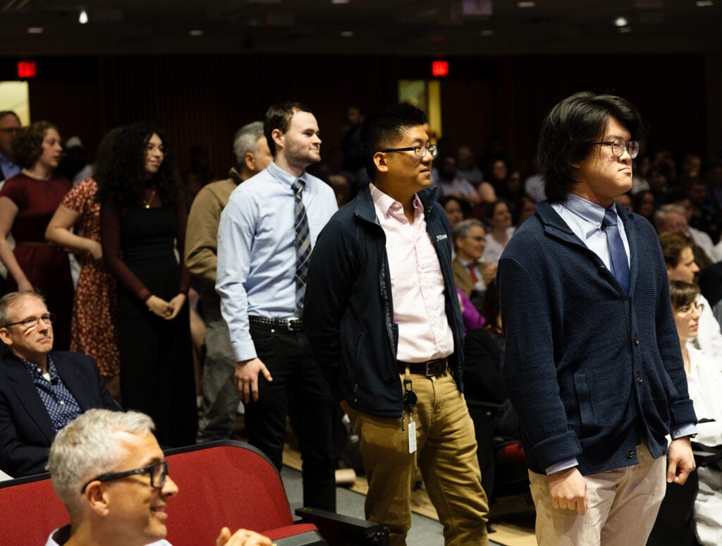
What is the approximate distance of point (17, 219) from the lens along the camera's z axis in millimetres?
4695

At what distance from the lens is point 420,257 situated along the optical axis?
278cm

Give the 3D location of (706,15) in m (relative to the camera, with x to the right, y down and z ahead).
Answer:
(4.45, -3.32, 12.91)

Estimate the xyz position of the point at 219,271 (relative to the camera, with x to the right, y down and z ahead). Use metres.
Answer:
(-0.47, 0.00, 3.32)

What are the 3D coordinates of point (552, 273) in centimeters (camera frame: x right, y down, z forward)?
(40, 0, 210)

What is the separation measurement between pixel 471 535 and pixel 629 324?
952mm

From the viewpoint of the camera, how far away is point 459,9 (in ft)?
33.7

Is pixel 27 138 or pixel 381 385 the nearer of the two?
pixel 381 385

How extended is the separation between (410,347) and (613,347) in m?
0.73

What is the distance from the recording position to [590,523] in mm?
2115

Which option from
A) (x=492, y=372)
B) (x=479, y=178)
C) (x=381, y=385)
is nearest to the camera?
(x=381, y=385)

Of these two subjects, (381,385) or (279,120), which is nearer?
(381,385)

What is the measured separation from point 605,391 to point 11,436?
2.00 meters

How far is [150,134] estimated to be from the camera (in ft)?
13.9

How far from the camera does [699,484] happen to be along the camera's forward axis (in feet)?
11.7

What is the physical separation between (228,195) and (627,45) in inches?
476

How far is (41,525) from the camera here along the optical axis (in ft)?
7.54

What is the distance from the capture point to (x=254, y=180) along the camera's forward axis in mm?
3395

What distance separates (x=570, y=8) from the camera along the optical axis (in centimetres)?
1142

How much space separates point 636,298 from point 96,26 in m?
10.1

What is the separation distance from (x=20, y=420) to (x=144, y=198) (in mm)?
1292

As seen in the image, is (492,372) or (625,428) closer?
(625,428)

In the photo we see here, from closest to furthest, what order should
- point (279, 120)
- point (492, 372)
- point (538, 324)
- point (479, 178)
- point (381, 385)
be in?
point (538, 324) < point (381, 385) < point (279, 120) < point (492, 372) < point (479, 178)
